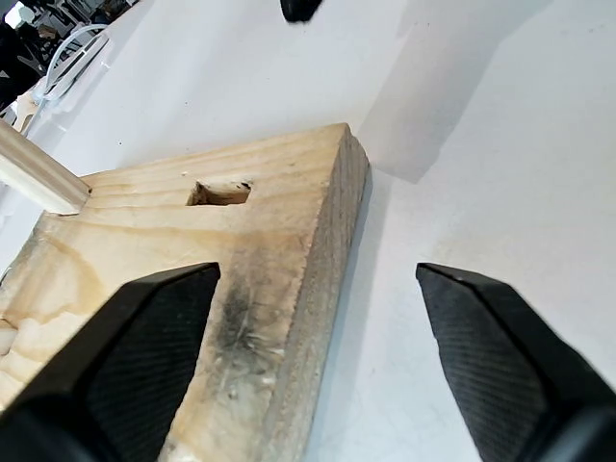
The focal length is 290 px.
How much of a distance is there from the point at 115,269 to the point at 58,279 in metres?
0.051

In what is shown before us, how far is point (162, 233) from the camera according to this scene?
0.460ft

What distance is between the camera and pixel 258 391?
7.8 centimetres

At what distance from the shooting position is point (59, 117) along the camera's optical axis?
425mm

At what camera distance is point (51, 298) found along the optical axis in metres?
0.160

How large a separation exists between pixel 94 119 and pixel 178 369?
378 mm

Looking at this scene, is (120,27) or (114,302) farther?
(120,27)

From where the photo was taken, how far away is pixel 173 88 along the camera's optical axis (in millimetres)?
254

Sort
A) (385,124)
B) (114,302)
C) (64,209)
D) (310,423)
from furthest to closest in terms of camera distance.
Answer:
(64,209) → (385,124) → (310,423) → (114,302)

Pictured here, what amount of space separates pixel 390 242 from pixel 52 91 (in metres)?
0.696

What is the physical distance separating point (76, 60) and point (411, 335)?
2.430ft

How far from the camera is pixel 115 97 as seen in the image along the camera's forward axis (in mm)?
327

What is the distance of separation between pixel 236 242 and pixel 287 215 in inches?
0.95

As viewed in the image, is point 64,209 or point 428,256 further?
point 64,209

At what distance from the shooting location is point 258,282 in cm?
9.8

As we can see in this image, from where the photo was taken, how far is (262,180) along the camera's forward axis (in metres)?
0.121

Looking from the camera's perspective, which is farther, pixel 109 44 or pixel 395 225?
pixel 109 44

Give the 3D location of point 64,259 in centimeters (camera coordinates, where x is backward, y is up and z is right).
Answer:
(-17.2, -0.4, -14.8)

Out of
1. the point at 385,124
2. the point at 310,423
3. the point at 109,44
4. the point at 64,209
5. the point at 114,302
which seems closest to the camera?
the point at 114,302

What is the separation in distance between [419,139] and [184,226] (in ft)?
0.360

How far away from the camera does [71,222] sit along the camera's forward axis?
0.609ft

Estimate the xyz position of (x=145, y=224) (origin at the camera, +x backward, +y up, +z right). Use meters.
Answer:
(-0.149, 0.014, -0.086)

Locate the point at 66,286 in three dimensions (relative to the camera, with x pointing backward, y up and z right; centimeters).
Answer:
(-15.9, -1.9, -13.5)
